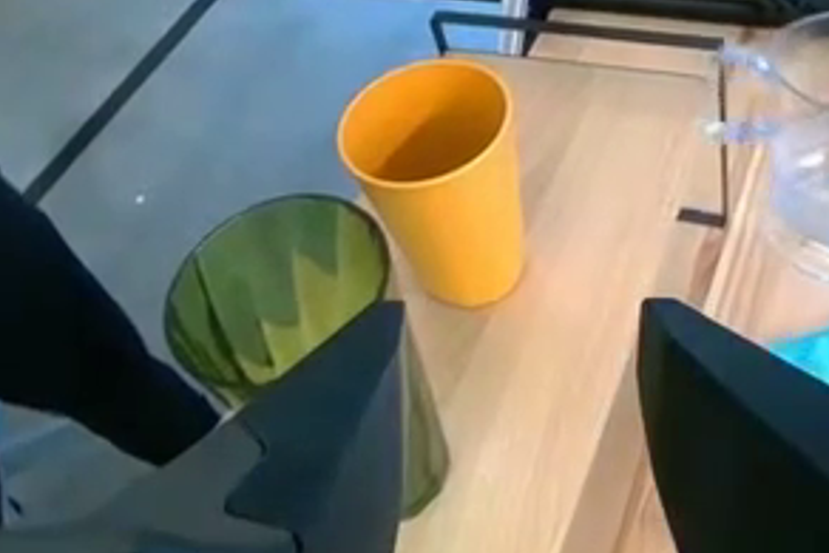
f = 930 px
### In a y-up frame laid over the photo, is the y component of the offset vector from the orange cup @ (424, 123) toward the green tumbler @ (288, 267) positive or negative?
Negative

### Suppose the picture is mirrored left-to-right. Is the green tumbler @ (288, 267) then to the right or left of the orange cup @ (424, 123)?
Right

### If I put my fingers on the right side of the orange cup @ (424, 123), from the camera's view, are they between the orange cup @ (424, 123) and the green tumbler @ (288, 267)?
No

